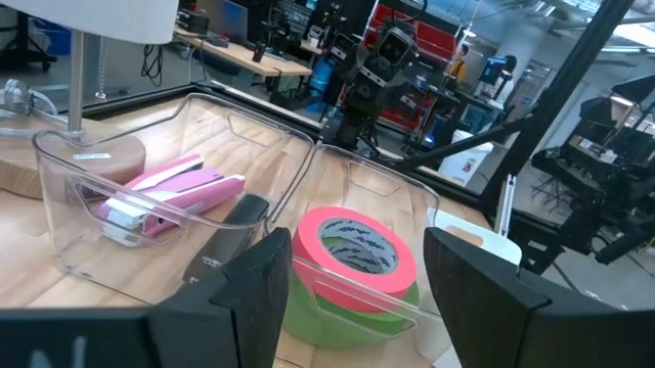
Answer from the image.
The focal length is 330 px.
[request] How much should the hand move up or down, in its own frame, to line up with the green tape at (328, 312)?
A. down 13.6 centimeters
B. up 13.6 centimeters
[reply] A.
[request] Align with the pink stapler at (174, 189): left or right?
A. left
B. right
[reply] A.
[request] How far forward along the tool axis does the pink stapler at (174, 189) sit relative to the gripper's fingertips?
A. 51.7 centimeters
B. 25.2 centimeters
[reply] B.
